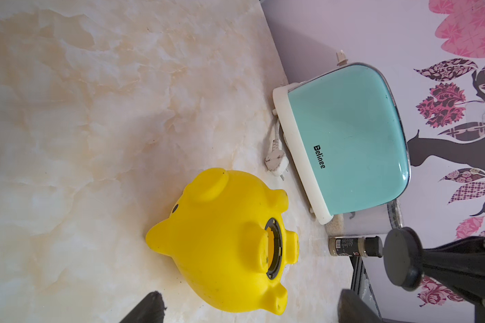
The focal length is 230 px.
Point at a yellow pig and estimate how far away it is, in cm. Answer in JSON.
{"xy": [223, 241], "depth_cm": 16.4}
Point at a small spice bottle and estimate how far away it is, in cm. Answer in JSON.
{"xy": [354, 246], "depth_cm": 50.9}
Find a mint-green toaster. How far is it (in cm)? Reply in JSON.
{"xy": [350, 139], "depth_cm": 40.7}
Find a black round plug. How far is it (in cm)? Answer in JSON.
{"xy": [402, 259], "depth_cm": 15.0}
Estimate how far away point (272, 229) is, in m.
0.201
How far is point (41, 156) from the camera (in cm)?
15.7
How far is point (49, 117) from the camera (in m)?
0.165
